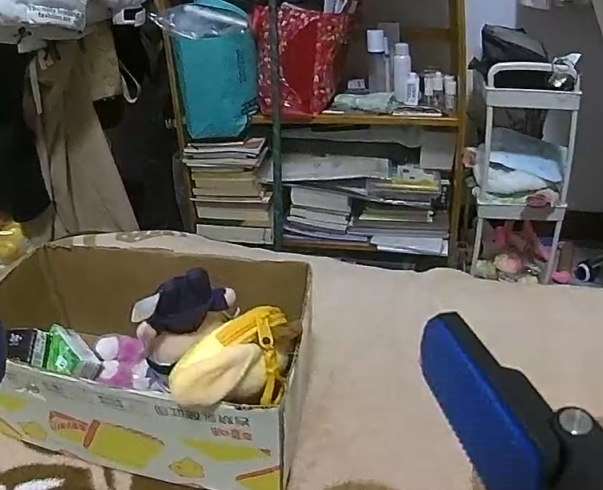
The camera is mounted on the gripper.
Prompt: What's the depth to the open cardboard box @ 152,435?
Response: about 288 mm

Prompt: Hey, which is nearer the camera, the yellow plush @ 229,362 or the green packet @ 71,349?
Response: the yellow plush

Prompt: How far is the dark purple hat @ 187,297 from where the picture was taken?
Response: about 307 mm

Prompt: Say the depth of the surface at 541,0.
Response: about 990 mm

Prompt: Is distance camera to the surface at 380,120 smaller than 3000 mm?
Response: yes

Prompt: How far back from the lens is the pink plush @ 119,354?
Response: about 360 mm

